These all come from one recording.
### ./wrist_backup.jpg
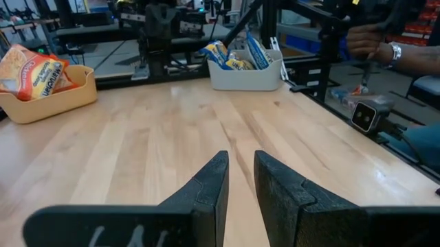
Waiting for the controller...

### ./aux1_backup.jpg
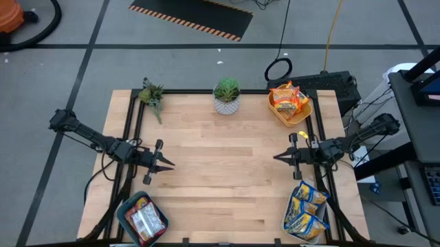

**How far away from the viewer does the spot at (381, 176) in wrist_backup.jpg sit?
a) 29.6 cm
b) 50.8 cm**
a) 29.6 cm

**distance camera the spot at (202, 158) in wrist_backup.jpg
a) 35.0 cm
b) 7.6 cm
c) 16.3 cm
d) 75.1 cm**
a) 35.0 cm

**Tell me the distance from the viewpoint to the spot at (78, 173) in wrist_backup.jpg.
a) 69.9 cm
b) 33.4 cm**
b) 33.4 cm

